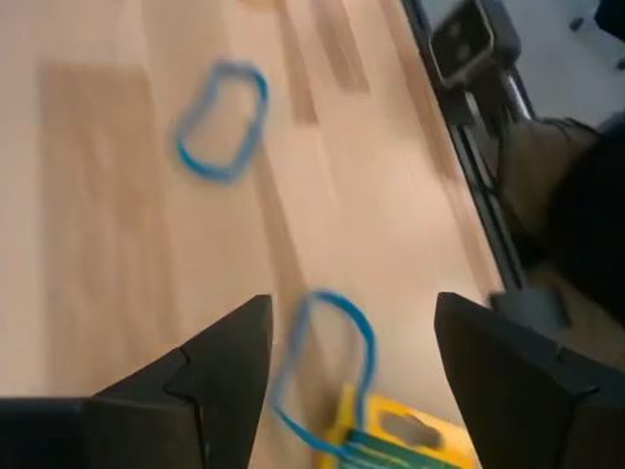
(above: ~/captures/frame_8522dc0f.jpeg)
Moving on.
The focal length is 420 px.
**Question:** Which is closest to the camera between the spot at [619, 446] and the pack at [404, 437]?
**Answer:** spot at [619, 446]

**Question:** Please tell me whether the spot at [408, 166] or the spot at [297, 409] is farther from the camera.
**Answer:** spot at [408, 166]

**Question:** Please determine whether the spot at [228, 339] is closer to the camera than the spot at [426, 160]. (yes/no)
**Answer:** Yes.

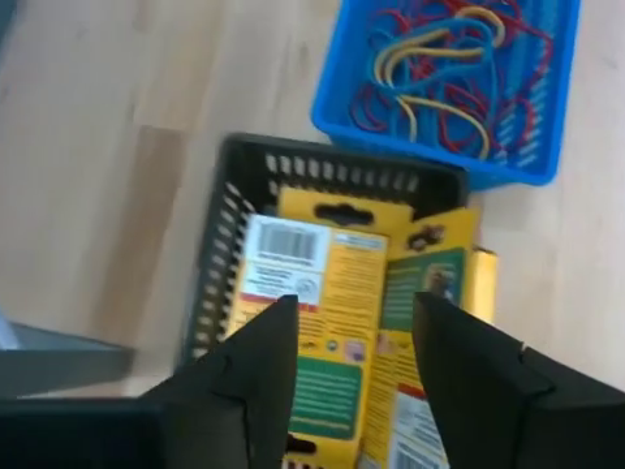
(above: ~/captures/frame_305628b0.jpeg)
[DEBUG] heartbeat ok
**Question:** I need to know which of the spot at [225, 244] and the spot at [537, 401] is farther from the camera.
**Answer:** spot at [225, 244]

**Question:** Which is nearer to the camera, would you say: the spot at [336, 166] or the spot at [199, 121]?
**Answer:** spot at [336, 166]

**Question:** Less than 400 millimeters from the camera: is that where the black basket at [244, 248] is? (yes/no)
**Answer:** Yes.

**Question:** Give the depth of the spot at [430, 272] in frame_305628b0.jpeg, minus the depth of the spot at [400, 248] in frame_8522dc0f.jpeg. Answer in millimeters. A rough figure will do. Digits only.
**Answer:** -56

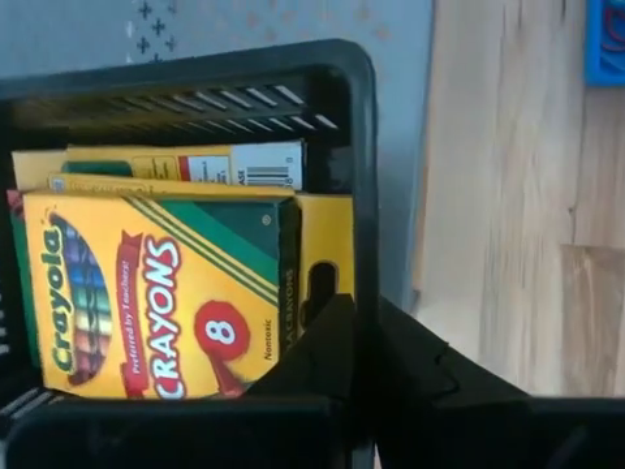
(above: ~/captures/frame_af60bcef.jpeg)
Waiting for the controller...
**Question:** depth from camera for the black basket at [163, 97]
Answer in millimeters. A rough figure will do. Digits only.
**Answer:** 105

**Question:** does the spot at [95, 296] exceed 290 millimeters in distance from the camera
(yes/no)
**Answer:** No.

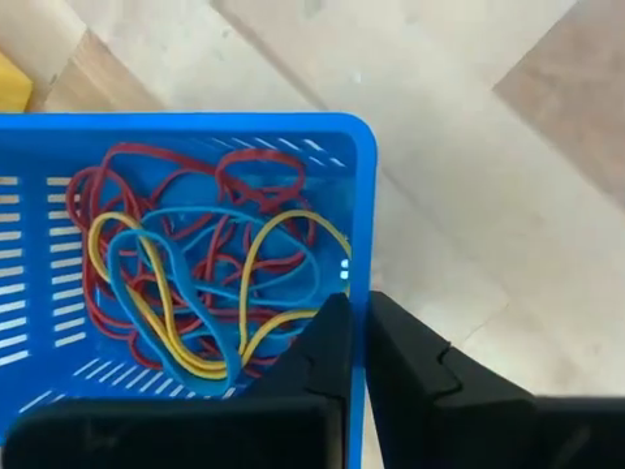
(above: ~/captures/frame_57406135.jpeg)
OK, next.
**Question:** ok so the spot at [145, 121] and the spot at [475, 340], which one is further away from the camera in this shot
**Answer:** spot at [475, 340]

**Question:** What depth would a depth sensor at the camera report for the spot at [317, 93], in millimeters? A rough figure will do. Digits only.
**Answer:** 155

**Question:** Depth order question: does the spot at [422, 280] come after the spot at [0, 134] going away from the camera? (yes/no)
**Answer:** Yes.

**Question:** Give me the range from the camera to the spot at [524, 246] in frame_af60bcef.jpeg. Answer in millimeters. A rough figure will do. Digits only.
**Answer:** 287

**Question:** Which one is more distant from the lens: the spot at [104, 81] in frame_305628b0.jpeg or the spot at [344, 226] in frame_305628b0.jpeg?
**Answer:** spot at [104, 81] in frame_305628b0.jpeg

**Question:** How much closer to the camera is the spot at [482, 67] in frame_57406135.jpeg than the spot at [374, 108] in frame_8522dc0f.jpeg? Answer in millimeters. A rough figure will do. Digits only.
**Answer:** 124

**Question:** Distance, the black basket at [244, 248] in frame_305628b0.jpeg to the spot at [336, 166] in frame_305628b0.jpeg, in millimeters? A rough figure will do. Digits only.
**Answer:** 61

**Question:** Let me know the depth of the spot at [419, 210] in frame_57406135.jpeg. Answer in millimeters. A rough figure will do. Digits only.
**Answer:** 147

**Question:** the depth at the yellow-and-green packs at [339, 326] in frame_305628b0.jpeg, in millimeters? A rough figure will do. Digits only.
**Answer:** 202

